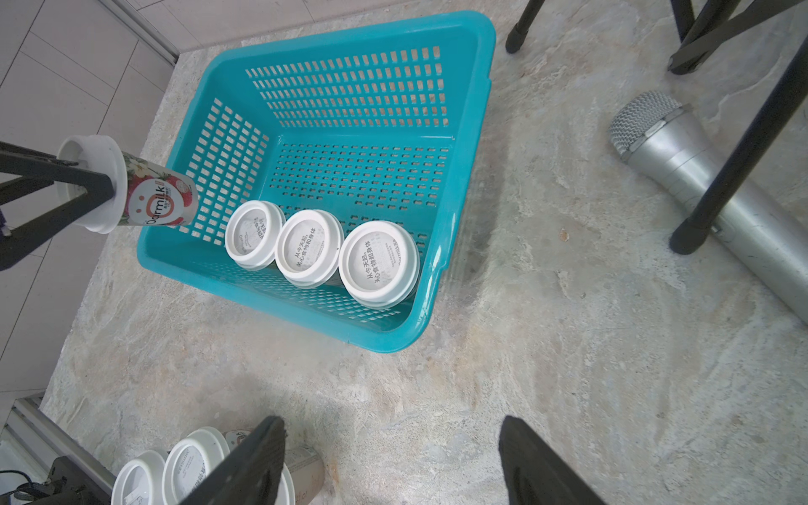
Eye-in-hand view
(1) Rotate the picture 90 degrees clockwise. Does the silver microphone end up below or above the held yogurt?
Solution: Below
(2) Exchanging the held yogurt with the silver microphone, does the silver microphone travel toward the image's right or left side?
Solution: Left
